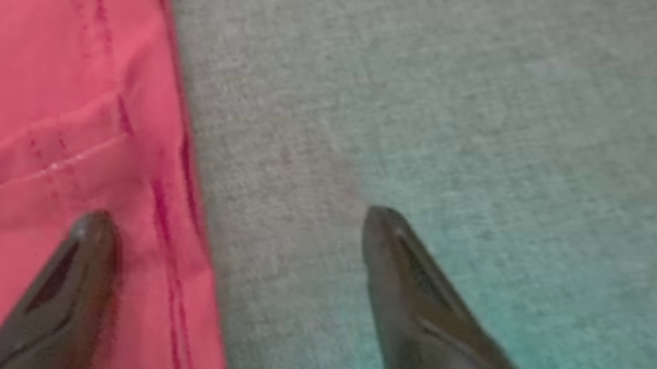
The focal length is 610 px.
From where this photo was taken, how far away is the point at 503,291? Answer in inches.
4.2 in.

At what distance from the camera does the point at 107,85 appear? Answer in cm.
11.2 cm.

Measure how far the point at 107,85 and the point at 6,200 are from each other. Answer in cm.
2.9 cm.

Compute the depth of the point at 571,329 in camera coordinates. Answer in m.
0.106 m.

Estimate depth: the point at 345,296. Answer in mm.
104 mm.

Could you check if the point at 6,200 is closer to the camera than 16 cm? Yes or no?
Yes.

